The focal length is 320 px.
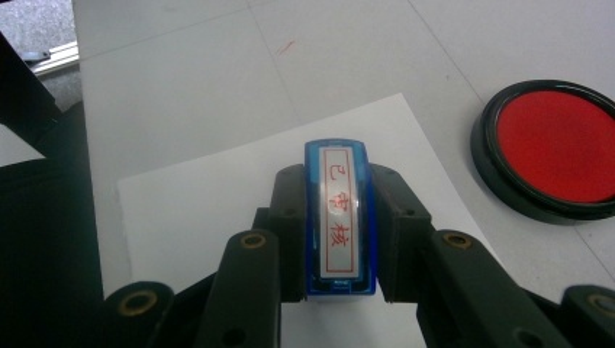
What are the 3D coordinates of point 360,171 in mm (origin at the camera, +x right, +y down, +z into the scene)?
(16, 0, 95)

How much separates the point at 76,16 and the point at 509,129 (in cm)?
26.0

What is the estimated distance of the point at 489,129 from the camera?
0.467 ft

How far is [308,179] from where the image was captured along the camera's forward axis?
0.095 meters

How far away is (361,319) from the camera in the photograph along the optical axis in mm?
126

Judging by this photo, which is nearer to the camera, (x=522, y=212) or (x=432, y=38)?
(x=522, y=212)

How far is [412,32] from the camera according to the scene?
18.3 cm

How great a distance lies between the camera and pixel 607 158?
5.32 inches

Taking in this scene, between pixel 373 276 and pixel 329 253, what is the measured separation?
0.045ft

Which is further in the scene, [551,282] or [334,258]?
[551,282]

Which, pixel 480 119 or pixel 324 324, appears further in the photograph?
pixel 480 119

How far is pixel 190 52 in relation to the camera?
0.605 feet

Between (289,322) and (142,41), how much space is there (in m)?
0.179

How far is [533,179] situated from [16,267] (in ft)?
0.782

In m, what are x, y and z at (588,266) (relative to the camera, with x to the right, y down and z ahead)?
(0.117, 0.038, 0.130)

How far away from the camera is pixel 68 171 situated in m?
0.190

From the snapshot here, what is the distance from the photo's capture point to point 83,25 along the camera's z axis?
0.648 feet
